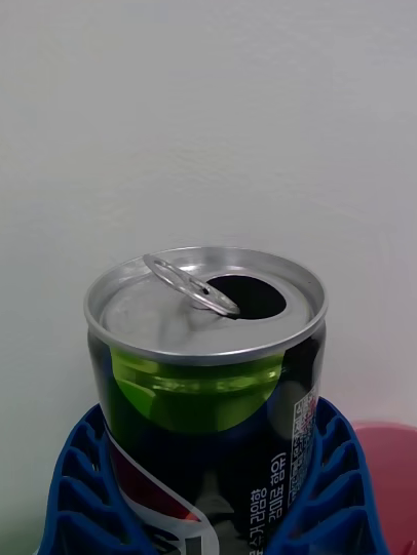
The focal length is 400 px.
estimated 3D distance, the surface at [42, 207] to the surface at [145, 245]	2 inches
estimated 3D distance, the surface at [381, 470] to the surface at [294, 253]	8 inches
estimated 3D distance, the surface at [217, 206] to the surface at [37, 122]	3 inches
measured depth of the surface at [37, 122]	6 inches
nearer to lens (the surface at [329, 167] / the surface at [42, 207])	the surface at [42, 207]
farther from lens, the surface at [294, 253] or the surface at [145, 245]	the surface at [294, 253]
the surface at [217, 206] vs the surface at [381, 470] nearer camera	the surface at [217, 206]
